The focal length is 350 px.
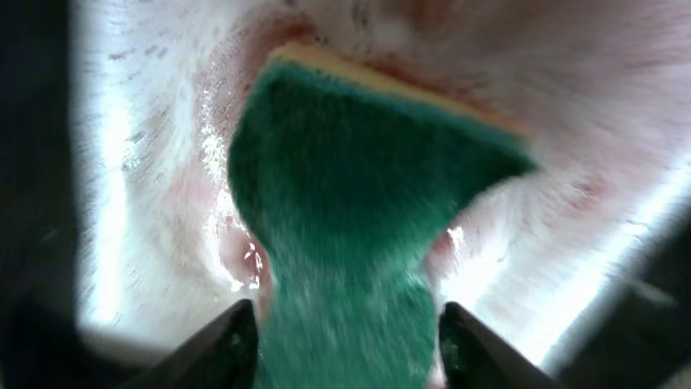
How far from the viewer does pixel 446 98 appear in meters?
0.09

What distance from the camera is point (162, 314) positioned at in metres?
0.12

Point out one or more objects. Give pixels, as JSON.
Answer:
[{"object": "green sponge", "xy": [356, 185]}]

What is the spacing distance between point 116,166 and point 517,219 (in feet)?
0.38

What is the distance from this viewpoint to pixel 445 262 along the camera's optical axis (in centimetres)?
11.1

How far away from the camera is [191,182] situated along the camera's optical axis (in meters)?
0.10

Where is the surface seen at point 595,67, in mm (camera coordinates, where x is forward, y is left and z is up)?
(83, -59, 31)

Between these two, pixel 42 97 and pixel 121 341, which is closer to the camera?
pixel 42 97

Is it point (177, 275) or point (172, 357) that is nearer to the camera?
point (172, 357)

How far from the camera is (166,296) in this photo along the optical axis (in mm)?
115

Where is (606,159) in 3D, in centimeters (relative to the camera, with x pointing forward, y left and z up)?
(9.4, -7.0, 1.0)

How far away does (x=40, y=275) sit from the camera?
0.10 m

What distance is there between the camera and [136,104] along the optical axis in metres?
0.09

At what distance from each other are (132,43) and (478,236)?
0.345 ft

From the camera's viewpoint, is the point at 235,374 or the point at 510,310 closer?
the point at 235,374

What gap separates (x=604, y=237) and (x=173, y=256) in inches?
5.20

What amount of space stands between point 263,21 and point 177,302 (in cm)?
9.1

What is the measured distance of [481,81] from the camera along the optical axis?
8.6cm
